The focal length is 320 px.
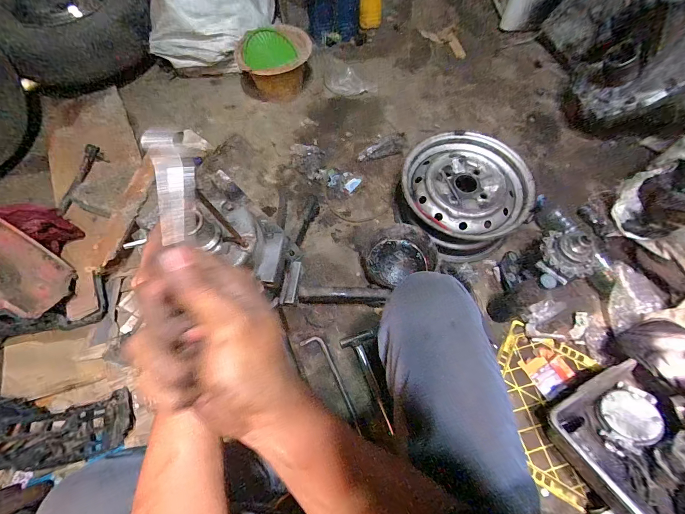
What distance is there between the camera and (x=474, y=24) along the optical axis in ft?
4.399

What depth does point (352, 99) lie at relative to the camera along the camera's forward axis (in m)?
1.165

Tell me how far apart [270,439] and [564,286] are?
882 millimetres

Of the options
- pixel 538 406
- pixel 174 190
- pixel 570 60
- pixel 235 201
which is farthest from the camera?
pixel 570 60

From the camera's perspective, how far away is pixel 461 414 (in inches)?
14.52

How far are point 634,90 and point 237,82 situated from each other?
123.7 cm

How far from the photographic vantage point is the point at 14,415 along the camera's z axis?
2.216 ft

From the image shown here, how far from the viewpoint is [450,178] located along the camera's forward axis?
88.1 centimetres

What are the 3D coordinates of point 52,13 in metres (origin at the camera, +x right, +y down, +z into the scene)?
(-0.972, -0.816, 1.070)

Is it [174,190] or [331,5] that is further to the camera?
[331,5]

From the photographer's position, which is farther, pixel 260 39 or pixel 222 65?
pixel 222 65

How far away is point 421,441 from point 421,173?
0.696 meters

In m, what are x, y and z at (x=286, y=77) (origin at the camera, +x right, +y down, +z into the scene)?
(-0.187, -0.596, 1.060)

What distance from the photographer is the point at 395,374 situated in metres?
0.412

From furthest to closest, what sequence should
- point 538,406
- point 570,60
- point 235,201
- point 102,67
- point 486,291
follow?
point 102,67
point 570,60
point 486,291
point 538,406
point 235,201

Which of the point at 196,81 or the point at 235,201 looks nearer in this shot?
the point at 235,201

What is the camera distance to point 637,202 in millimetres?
862

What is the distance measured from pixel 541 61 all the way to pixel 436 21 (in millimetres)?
431

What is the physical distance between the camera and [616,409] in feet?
2.384

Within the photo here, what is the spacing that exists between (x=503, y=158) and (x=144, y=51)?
1334 millimetres

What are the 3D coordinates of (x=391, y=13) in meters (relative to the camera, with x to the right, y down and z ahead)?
(0.207, -1.030, 1.348)

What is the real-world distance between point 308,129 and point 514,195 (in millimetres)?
696

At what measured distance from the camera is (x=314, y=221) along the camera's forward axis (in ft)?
3.217
